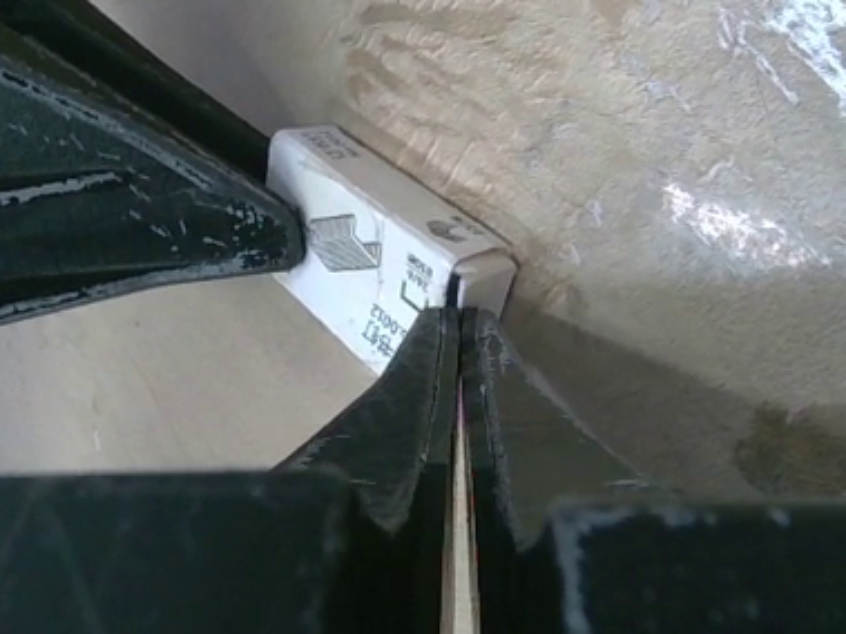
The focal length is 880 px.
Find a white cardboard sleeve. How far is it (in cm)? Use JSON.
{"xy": [396, 253], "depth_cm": 15.4}
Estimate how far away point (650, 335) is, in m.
0.136
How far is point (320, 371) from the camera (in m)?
0.202
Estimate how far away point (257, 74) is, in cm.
20.7
